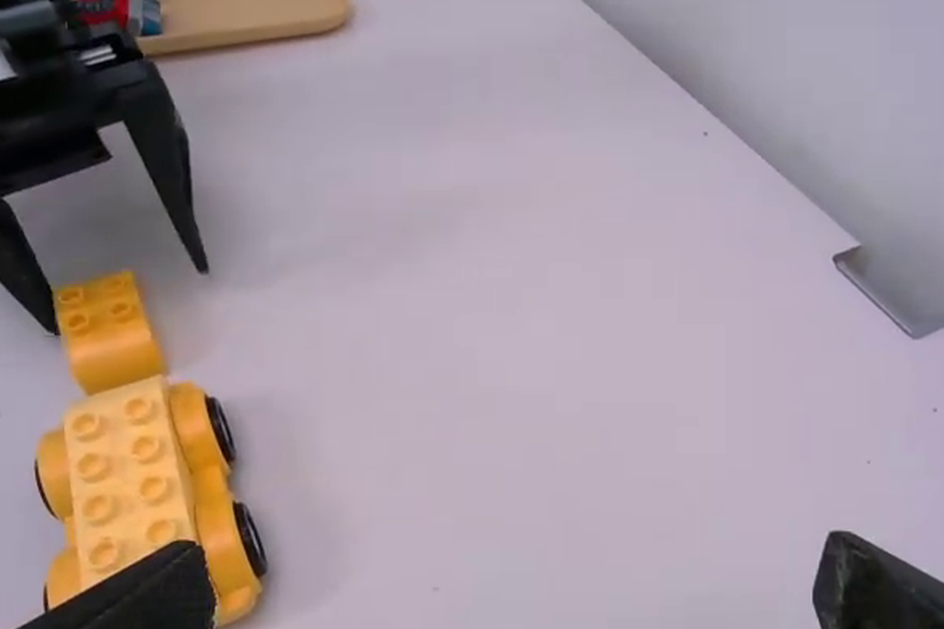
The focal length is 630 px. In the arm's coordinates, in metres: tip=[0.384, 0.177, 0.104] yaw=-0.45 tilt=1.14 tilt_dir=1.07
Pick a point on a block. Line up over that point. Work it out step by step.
Block: at (106, 331)
Where the gripper would land: below the image
Gap right in the image ≈ -0.154 m
Gap up in the image ≈ 0.133 m
Image right, in the arm's axes = (cos(yaw), sin(yaw)) = (cos(-0.45), sin(-0.45)) = (0.900, -0.435)
Image up, in the arm's axes = (-sin(yaw), cos(yaw)) = (0.435, 0.900)
Move = gap right * image right + gap up * image up = -0.154 * (0.900, -0.435) + 0.133 * (0.435, 0.900) = (-0.081, 0.187) m
New position = tip + move = (0.384, 0.177) + (-0.081, 0.187) = (0.303, 0.364) m
Distance to move = sqrt((-0.081)^2 + 0.187^2) = 0.204 m
Lined up before moving (within 0.02 m)? 0.204 >= 0.02, so no
